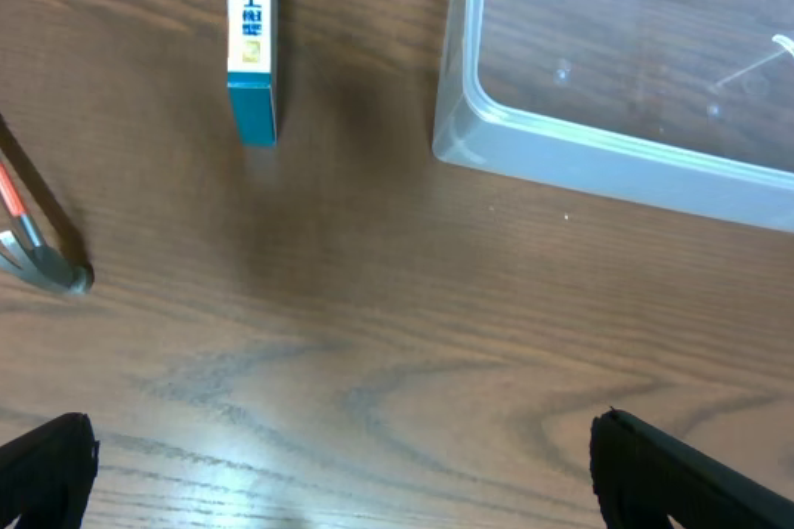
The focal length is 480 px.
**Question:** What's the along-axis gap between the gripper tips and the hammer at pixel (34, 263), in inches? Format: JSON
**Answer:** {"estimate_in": 5.6}

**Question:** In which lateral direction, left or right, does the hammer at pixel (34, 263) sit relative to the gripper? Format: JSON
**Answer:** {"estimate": "left"}

